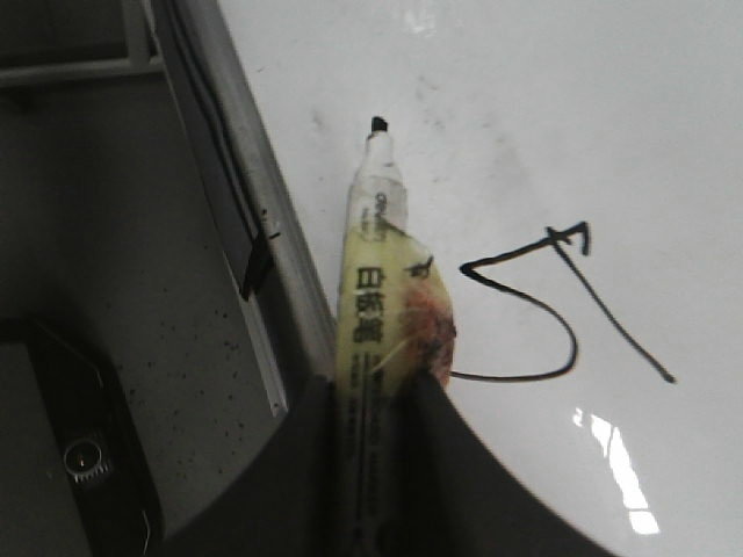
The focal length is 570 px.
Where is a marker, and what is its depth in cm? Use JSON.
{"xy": [396, 324], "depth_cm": 11.9}
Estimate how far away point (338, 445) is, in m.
0.106
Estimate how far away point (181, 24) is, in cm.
32.7
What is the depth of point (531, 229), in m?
0.239
